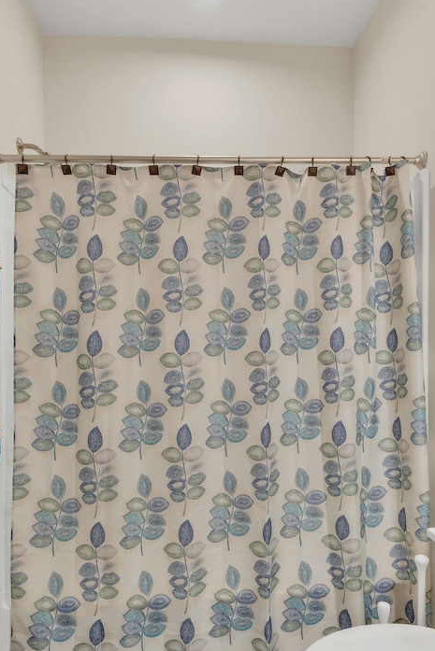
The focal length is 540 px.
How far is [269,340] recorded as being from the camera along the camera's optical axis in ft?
6.10

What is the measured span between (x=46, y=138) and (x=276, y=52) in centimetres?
117

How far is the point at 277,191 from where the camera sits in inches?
74.6

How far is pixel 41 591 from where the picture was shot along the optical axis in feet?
5.77

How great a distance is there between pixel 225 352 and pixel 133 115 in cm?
137

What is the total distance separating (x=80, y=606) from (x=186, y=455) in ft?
2.05

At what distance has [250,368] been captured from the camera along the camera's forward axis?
1.85m

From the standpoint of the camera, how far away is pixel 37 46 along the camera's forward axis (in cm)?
250

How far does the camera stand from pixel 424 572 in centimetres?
165

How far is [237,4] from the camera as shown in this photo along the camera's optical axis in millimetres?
2368

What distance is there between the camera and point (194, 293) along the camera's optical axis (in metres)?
1.85

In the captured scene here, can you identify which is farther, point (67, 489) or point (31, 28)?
point (31, 28)

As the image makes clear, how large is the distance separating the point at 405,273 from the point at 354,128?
1.12 meters

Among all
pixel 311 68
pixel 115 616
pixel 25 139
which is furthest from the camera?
pixel 311 68

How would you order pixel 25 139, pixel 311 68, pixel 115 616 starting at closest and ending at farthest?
pixel 115 616 < pixel 25 139 < pixel 311 68

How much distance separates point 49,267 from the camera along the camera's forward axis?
181 centimetres

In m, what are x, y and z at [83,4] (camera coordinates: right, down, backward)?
(-0.56, -1.34, -2.36)

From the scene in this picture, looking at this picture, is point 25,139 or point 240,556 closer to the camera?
point 240,556

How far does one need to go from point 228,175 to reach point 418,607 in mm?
1581

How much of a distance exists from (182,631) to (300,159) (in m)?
1.68

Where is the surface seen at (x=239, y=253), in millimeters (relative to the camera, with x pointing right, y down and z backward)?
(77, -245, -1873)

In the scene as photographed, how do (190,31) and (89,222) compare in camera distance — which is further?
(190,31)

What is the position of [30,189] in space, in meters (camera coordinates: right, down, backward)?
(-0.62, -0.45, -1.82)
